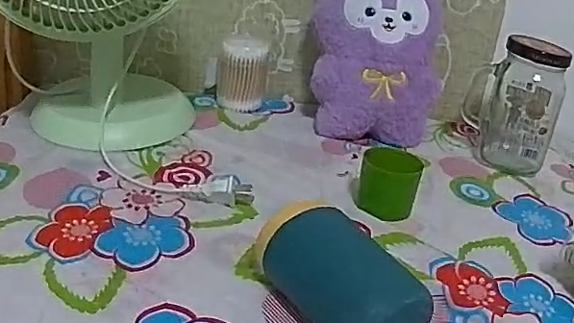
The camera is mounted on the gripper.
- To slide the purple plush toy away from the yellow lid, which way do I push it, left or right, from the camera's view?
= right
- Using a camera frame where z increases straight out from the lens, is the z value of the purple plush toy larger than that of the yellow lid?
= yes
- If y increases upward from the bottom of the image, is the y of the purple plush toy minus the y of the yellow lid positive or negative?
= positive
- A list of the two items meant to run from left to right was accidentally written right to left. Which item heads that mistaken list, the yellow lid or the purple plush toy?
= the purple plush toy
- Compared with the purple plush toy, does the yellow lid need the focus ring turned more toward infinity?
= no
